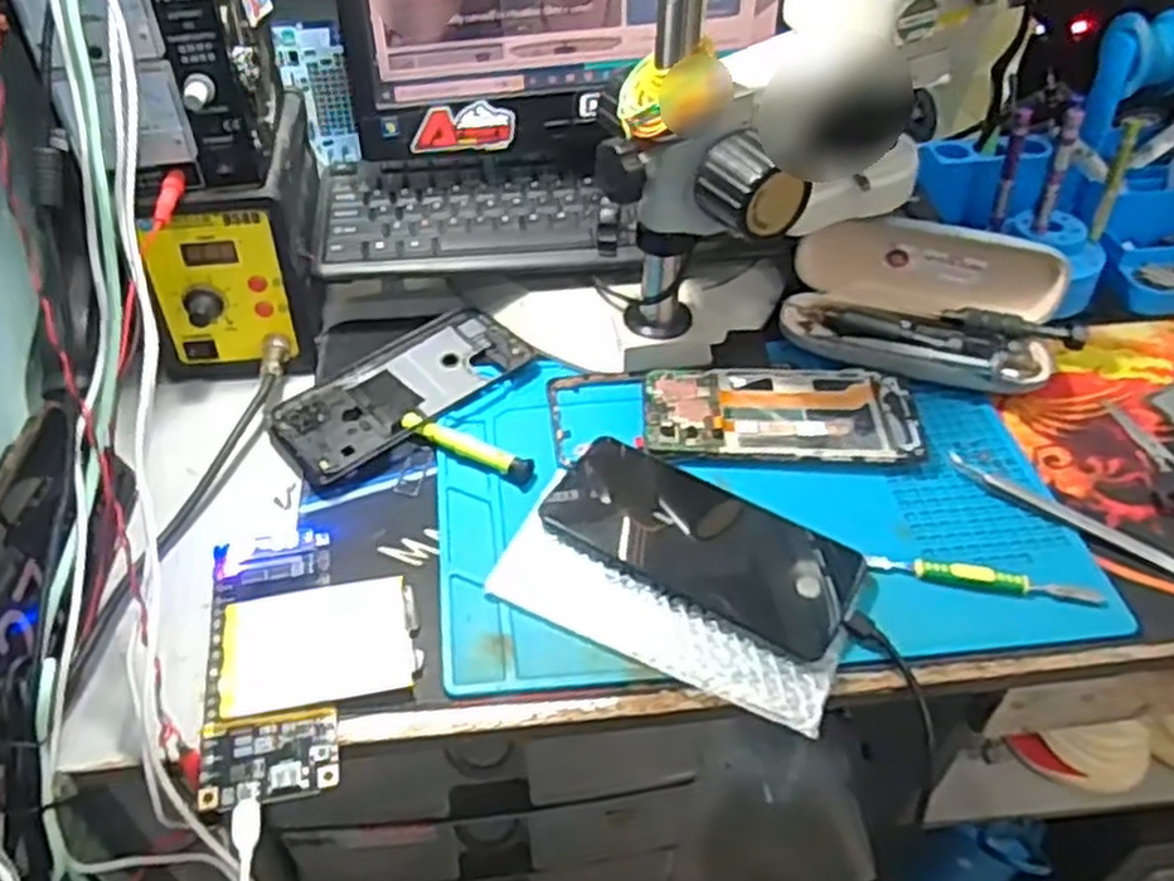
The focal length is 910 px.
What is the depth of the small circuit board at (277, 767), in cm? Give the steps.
Edge pixels: (199, 773), (339, 753)
True span across the view ≈ 6.5 cm
Span in the image = √((339 − 199)² + (773 − 753)²) = 141 px
Distance from the camera = focal length × true span / span in the image = 910 × 6.5 / 141 = 42.0 cm
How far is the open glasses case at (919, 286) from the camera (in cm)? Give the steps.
Edge pixels: (778, 316), (1055, 368)
True span across the view ≈ 17.8 cm
Span in the image = √((1055 − 778)² + (368 − 316)²) = 282 px
Distance from the camera = focal length × true span / span in the image = 910 × 17.8 / 282 = 57.4 cm
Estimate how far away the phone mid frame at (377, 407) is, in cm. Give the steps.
Edge pixels: (283, 459), (512, 334)
True span across the view ≈ 16.9 cm
Span in the image = √((512 − 283)² + (459 − 334)²) = 261 px
Distance from the camera = focal length × true span / span in the image = 910 × 16.9 / 261 = 58.9 cm
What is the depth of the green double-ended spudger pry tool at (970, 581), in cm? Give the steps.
Edge pixels: (864, 558), (1104, 599)
True span across the view ≈ 12.5 cm
Span in the image = √((1104 − 864)² + (599 − 558)²) = 243 px
Distance from the camera = focal length × true span / span in the image = 910 × 12.5 / 243 = 46.8 cm
